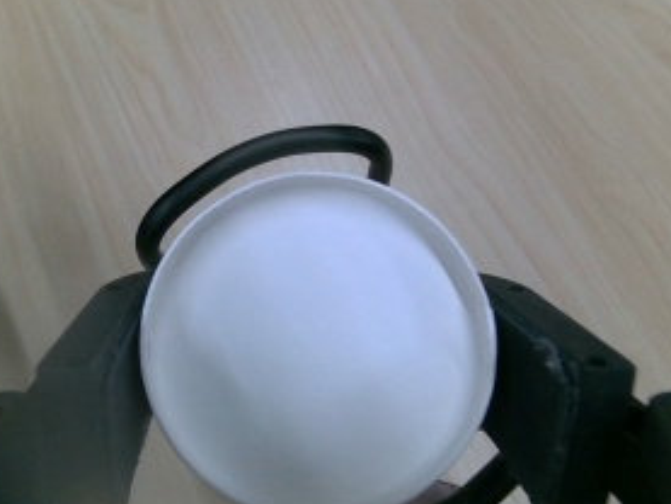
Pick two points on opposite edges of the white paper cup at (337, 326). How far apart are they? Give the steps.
Actual size ≈ 5.2 cm
Endpoints: (194, 470), (439, 225)
Size in pixels = sqrt((439 - 194)^2 + (470 - 225)^2) = 346 px
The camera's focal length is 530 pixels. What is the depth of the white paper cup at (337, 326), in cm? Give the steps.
Depth = focal length * actual size / size in pixels = 530 * 5.2 / 346 = 8.0 cm
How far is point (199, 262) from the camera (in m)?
0.082
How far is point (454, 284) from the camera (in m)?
0.081
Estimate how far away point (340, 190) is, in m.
0.083
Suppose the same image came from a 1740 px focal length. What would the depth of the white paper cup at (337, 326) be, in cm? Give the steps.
Depth = focal length * actual size / size in pixels = 1740 * 5.2 / 346 = 26.2 cm
